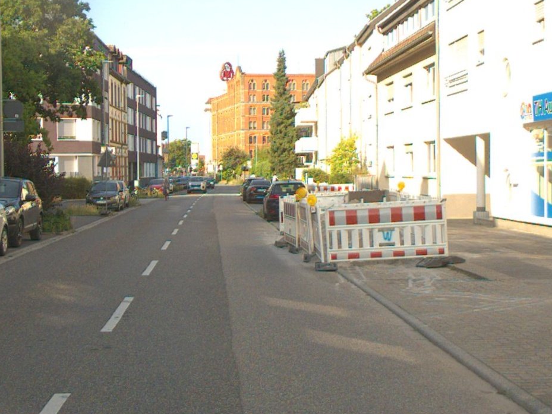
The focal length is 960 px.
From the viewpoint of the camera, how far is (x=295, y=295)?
13145mm

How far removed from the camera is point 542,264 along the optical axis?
16126 mm

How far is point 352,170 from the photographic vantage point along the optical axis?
58.6m

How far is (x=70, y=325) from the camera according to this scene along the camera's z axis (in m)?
10.4

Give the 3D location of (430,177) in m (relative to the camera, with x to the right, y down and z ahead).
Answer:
(5.80, -1.06, 36.43)

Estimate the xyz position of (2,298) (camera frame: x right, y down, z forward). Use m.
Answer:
(-3.70, 1.18, 12.83)

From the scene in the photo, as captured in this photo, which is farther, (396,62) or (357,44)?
(357,44)

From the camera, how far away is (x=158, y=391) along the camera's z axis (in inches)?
282

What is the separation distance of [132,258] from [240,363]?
11081mm

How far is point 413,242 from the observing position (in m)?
18.8

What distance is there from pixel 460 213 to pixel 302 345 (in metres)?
25.2

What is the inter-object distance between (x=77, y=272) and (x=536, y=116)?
12349 mm

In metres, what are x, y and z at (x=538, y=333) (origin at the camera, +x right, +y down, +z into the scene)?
(2.61, 1.20, 9.72)

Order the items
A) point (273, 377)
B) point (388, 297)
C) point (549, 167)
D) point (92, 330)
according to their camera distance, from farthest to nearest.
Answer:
point (549, 167)
point (388, 297)
point (92, 330)
point (273, 377)

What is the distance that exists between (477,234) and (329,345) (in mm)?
14486

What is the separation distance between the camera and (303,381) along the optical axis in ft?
24.8

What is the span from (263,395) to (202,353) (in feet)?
5.98

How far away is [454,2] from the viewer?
3106 cm

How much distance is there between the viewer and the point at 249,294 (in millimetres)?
12958

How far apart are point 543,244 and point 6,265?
1065 centimetres

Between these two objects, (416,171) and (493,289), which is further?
(416,171)

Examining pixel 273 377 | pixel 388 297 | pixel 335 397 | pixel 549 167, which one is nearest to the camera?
pixel 335 397
